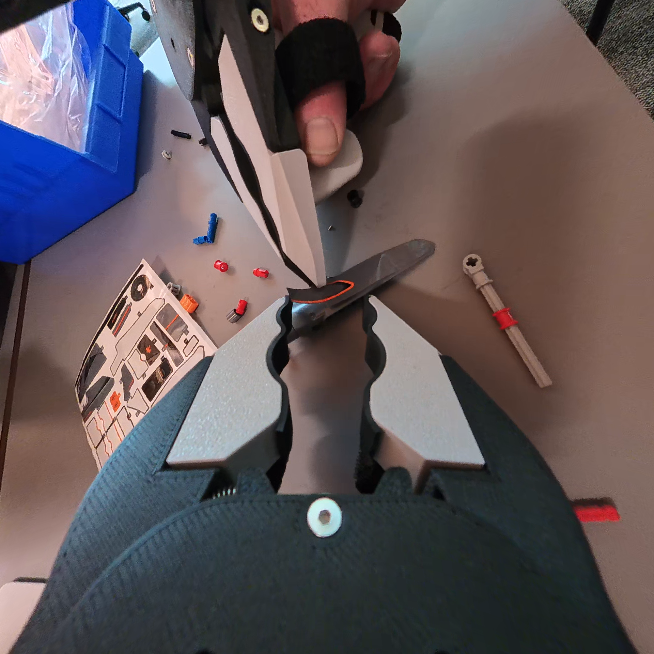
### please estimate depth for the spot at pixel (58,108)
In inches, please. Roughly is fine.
It's roughly 10 inches from the lens.

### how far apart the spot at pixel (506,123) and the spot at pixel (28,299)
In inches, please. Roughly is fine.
approx 21 inches

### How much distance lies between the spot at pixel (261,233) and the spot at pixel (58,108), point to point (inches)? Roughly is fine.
About 10 inches apart.

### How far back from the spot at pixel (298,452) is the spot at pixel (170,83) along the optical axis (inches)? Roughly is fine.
Just about 6 inches.

